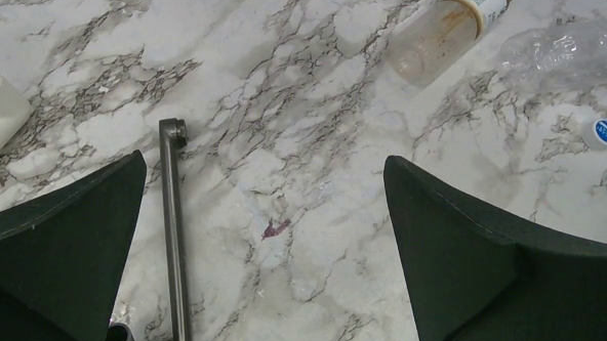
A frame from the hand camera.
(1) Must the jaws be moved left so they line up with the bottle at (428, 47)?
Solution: No
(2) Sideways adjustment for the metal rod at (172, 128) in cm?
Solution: Left by 8.4cm
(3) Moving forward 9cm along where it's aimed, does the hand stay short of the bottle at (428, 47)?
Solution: Yes
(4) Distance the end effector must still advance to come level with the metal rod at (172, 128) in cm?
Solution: About 12.4cm
